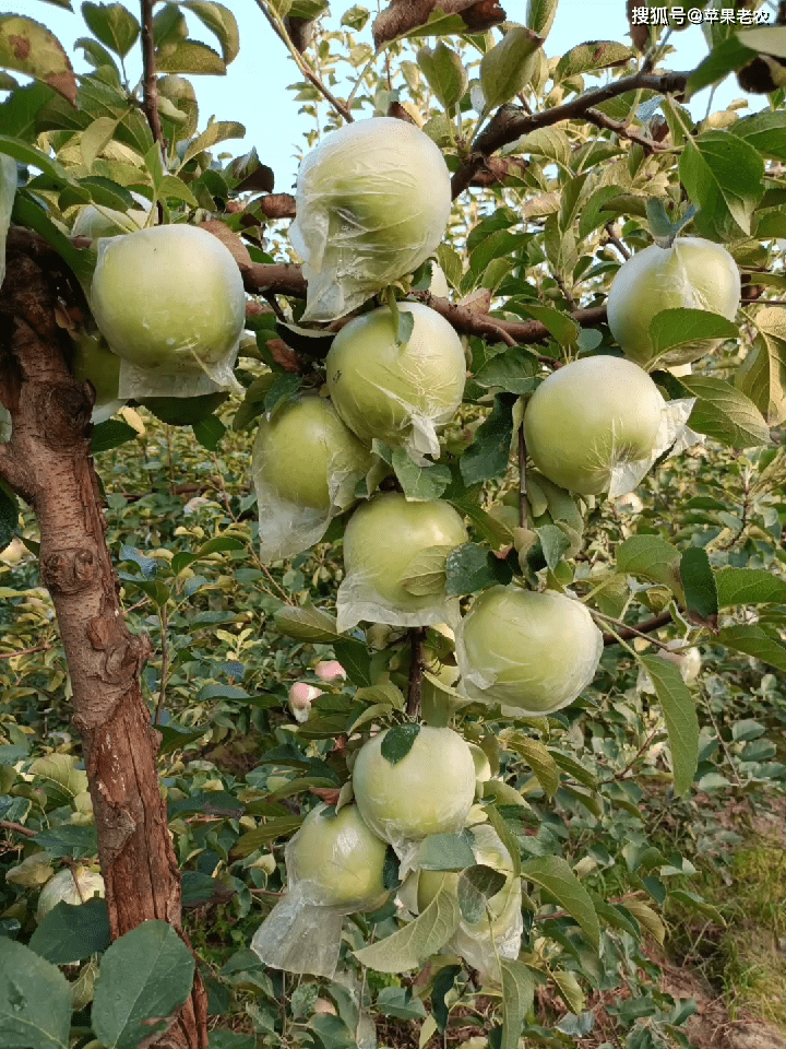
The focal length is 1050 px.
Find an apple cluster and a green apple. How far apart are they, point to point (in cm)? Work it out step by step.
Apple cluster: pixel (394, 531), depth ~ 60.2 cm
Green apple: pixel (368, 211), depth ~ 55.3 cm
Offset across the image ~ 17.0 cm
Depth offset = 60.2 - 55.3 = 4.9 cm
Distance = sqrt(offset across the image**2 + depth offset**2) = sqrt(17.0**2 + 4.9**2) = 17.7 cm
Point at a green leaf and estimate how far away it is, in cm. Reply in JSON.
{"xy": [676, 718], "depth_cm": 60.8}
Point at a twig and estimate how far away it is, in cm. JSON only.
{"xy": [549, 117], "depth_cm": 60.1}
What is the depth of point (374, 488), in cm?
61.8
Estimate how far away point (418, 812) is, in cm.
61.5
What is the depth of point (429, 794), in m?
0.615
